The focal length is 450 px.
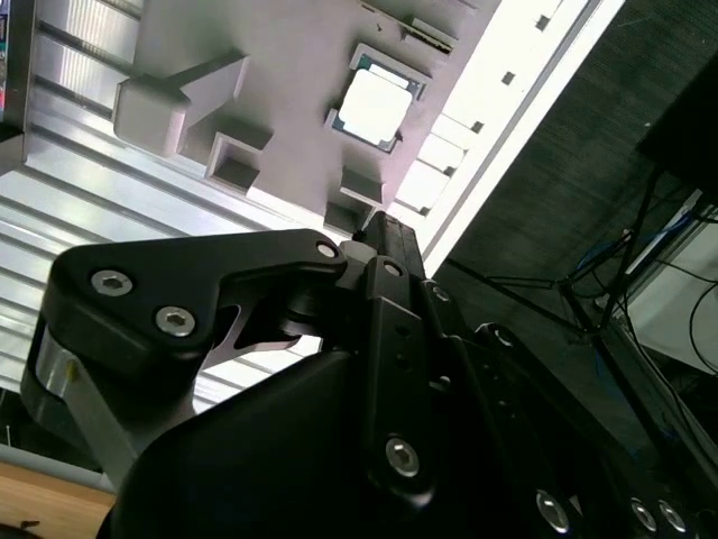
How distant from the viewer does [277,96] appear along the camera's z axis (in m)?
0.33

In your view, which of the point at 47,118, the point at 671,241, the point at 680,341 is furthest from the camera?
the point at 680,341

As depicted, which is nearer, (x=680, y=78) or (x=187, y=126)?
(x=187, y=126)

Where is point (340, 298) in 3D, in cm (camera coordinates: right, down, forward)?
(-0.4, 0.8, 11.4)

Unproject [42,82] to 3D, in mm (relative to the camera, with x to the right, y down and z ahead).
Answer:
(-240, -139, 334)

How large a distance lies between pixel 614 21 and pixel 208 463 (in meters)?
1.27

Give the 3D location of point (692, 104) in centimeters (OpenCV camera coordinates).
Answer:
(81.2, -39.0, 106.4)

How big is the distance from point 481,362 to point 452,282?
1306 millimetres

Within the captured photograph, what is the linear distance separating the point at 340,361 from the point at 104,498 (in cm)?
101.2

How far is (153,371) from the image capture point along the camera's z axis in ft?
0.23

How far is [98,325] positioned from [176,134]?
16.0cm

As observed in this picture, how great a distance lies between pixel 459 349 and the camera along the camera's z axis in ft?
0.33

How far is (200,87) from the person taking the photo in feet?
0.79

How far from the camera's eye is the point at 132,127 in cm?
20.2

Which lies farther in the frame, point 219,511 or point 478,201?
point 478,201

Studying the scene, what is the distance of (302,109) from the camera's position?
331mm

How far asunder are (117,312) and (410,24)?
0.29 m

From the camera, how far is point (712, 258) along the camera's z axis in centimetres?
116.7

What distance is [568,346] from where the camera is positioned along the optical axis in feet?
4.94

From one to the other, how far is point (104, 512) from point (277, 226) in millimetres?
815

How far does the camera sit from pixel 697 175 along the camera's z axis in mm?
986

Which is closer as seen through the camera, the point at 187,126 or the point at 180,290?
the point at 180,290

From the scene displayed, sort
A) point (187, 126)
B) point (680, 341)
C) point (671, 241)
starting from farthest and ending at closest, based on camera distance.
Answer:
point (680, 341)
point (671, 241)
point (187, 126)
